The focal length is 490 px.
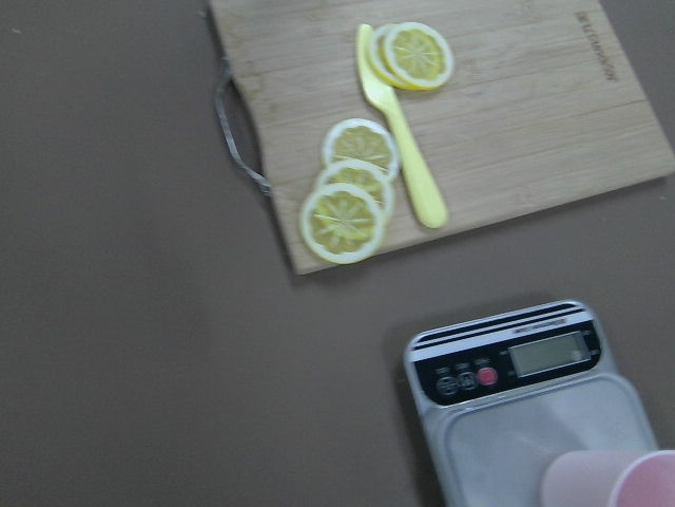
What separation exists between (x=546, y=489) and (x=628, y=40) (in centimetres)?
39.5

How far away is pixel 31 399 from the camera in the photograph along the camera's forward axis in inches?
12.23

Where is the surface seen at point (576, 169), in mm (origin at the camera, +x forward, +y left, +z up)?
(385, -187, 68)

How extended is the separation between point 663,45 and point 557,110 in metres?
0.155

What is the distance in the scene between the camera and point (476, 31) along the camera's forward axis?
0.409 m

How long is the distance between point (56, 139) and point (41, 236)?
0.073m

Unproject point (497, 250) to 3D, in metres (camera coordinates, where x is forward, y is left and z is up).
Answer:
(0.375, -0.122, 0.004)

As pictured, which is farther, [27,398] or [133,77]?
[133,77]

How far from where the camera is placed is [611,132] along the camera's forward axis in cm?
40.0

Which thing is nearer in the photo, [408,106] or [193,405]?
[193,405]

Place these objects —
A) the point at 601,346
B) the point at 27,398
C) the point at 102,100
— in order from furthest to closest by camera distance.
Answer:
the point at 102,100 > the point at 601,346 > the point at 27,398

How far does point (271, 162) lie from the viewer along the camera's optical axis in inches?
13.90

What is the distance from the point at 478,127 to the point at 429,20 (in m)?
0.103

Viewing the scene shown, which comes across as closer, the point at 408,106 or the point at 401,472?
the point at 401,472

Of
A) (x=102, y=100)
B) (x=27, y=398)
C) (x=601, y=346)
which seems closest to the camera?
(x=27, y=398)

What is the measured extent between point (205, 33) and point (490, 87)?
9.14 inches

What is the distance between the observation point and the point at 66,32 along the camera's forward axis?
379mm

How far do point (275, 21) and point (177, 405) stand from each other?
0.294 m

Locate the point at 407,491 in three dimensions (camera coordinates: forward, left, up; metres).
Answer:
(0.317, -0.045, -0.152)

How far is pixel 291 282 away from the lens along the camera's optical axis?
1.141ft

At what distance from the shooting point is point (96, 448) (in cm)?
30.8

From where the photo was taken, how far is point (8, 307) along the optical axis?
32.3 cm

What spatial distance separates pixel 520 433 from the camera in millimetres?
306
